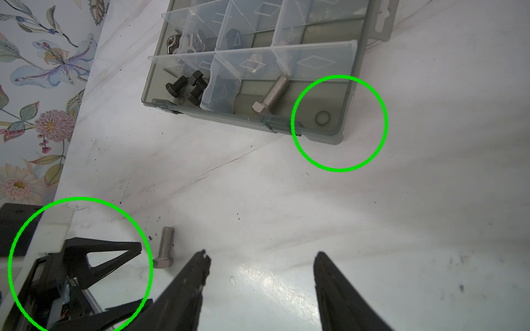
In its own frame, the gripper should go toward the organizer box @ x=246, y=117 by 0.9 cm to the left and 3.7 cm up.
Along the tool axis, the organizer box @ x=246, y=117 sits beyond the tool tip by 11.8 cm.
